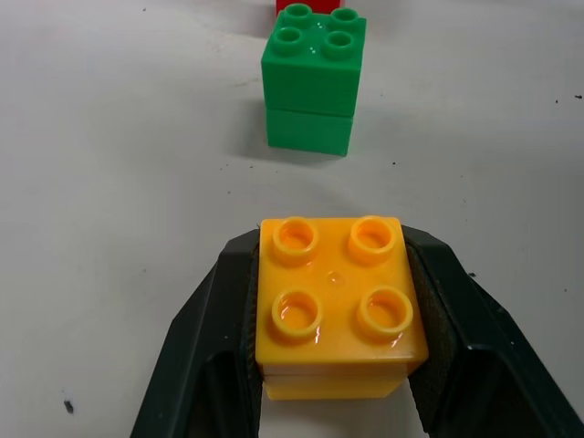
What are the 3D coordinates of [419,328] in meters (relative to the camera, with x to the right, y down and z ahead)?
(0.024, 0.021, 0.069)

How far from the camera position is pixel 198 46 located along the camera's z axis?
0.182m

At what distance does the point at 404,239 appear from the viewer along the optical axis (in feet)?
0.273

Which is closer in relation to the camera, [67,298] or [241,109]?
[67,298]

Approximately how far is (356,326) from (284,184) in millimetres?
71

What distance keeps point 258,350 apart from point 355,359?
0.058ft

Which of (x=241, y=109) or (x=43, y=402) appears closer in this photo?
(x=43, y=402)

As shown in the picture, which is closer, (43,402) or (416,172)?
(43,402)

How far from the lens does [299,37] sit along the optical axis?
0.111 metres

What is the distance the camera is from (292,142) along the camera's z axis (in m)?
0.139

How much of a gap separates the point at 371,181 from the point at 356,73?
39 millimetres

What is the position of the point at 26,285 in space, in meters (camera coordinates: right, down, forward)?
(-0.080, 0.019, 0.106)

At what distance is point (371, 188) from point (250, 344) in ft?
0.271

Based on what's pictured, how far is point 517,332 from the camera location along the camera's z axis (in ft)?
0.197

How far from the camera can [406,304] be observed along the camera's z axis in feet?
0.223

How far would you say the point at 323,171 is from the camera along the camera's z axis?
135 millimetres

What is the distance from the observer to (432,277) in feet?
0.228

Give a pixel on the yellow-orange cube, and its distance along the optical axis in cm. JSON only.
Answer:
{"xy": [333, 306], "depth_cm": 7.2}
